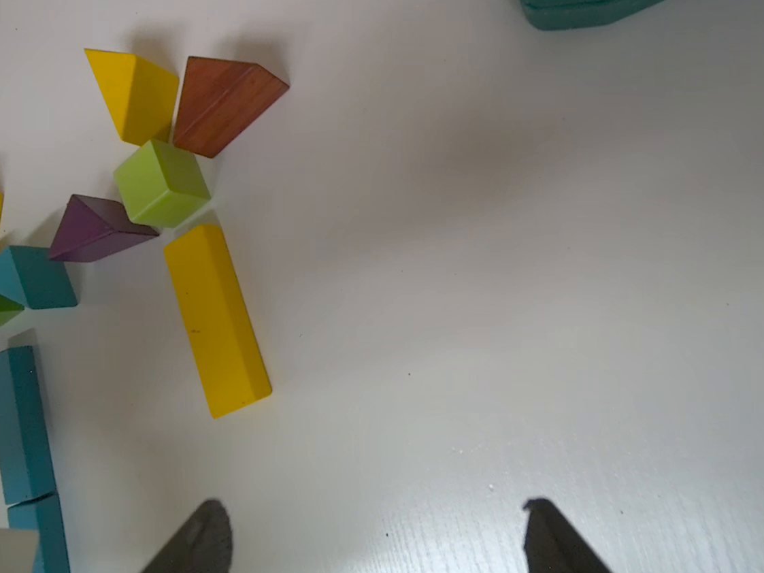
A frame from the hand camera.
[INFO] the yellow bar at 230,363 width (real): 0.033 metres
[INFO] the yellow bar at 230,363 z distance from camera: 0.231 metres
